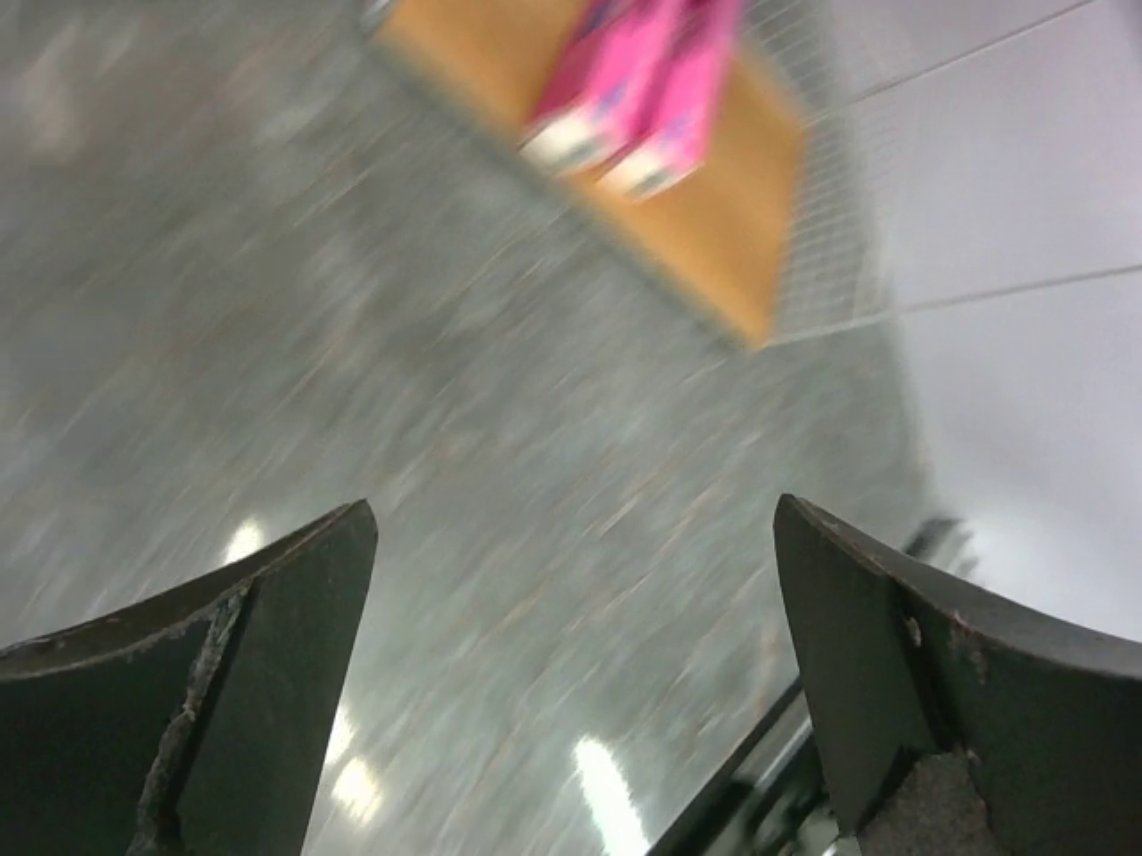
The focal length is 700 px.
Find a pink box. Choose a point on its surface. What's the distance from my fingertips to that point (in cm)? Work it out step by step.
Where the fingertips would meet: pixel (573, 518), depth ≈ 14.9 cm
Pink box: pixel (589, 111), depth ≈ 31.2 cm
Forward = object depth - fingertip depth = 31.2 - 14.9 = 16.3 cm
Right of the fingertips ≈ 0.5 cm
Down from the fingertips ≈ -16.2 cm
Total distance = sqrt(forward^2 + right^2 + down^2) = sqrt(16.3^2 + 0.5^2 + (-16.2)^2) = 23.0 cm
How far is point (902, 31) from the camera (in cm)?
55.0
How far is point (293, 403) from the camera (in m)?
0.268
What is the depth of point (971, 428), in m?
0.634
